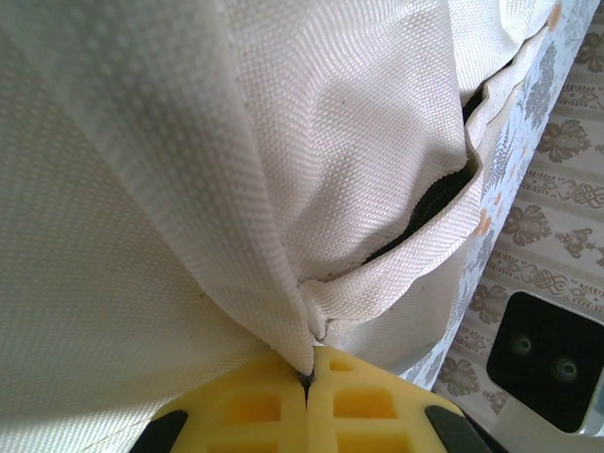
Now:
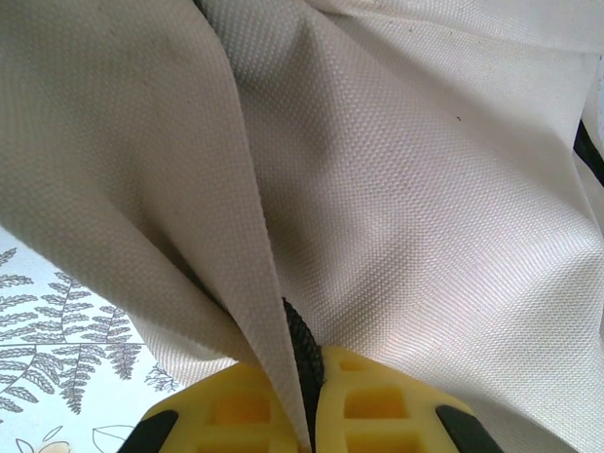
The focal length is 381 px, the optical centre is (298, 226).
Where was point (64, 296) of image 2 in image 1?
out of view
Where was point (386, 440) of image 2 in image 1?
on the gripper
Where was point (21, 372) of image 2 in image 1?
out of view
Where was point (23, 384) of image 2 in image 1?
out of view
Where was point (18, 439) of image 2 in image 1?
out of view
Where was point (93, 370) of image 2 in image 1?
out of view
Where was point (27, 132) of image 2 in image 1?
out of view
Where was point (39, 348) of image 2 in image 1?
out of view
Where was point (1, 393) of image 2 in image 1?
out of view
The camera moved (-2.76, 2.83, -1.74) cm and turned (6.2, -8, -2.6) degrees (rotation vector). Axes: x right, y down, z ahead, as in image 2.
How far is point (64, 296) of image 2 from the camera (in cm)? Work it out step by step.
Same point in image 1: out of view, so can't triangulate
Estimated depth ~ 12.3 cm
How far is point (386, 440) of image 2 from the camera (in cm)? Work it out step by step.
Same point in image 1: it moves with the camera, so can't triangulate
Estimated depth ~ 5.7 cm
